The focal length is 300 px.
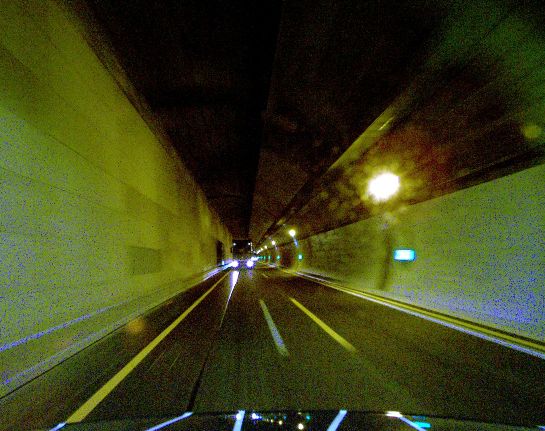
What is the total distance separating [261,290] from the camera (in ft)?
47.9

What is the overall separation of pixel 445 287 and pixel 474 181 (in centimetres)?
292

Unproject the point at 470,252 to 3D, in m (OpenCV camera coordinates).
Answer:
(4.88, 0.97, 8.01)

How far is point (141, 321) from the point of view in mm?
7668

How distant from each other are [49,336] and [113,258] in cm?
334

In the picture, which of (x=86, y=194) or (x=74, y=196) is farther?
(x=86, y=194)

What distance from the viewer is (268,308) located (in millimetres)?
9539

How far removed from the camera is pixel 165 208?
1447cm

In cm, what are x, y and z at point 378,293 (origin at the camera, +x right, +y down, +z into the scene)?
(416, 316, 1221)

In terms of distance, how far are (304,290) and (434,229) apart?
22.7ft

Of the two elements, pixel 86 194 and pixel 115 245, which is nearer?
pixel 86 194

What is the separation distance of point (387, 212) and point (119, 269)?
9.54m

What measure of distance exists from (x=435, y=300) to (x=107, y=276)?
9.15 meters

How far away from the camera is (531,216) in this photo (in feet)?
21.1

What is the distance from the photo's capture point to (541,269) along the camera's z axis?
20.2 feet

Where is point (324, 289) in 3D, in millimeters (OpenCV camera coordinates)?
(2445, 3627, 14480)

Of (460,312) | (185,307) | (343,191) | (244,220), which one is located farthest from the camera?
(244,220)

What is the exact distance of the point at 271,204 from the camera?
1078 inches

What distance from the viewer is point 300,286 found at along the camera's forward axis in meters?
16.3

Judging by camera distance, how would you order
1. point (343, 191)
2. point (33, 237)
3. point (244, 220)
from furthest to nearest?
point (244, 220)
point (343, 191)
point (33, 237)

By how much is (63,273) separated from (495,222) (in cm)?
940

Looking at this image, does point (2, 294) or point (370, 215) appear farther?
point (370, 215)

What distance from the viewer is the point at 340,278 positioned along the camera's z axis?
56.6 ft
